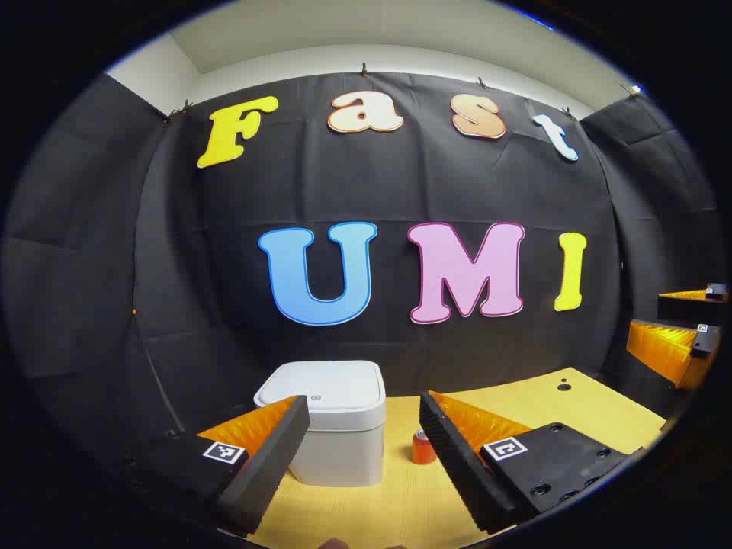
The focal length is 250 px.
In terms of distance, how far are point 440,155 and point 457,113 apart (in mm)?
239

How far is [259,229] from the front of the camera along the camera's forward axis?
69.8cm

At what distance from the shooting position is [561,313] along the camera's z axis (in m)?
0.663

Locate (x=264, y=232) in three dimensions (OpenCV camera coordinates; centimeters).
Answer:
(-31.3, -14.7, 69.8)

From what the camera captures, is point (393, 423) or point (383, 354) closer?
point (393, 423)

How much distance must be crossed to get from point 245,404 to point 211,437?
90.9 centimetres

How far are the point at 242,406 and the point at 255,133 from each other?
116.3cm

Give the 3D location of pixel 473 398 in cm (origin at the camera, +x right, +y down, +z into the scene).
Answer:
(36.7, 47.1, 66.7)

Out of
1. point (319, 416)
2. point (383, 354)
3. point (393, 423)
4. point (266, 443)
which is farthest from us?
point (383, 354)

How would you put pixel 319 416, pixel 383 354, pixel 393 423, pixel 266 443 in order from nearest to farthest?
pixel 266 443
pixel 319 416
pixel 393 423
pixel 383 354

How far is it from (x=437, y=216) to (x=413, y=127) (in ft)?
1.238

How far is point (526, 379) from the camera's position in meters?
0.696

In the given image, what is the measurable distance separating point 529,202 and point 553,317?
45.6 cm

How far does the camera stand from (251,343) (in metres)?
0.731

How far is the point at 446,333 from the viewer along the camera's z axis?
2.298 ft

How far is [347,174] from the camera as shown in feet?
2.250

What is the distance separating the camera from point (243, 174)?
69.2cm

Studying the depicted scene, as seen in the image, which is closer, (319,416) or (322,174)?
(319,416)

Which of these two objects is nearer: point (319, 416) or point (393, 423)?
point (319, 416)

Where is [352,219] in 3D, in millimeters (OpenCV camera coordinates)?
(-38, -178, 685)

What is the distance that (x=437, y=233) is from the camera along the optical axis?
0.675 metres

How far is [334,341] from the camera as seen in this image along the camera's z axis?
0.725m

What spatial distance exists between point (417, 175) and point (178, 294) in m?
0.921
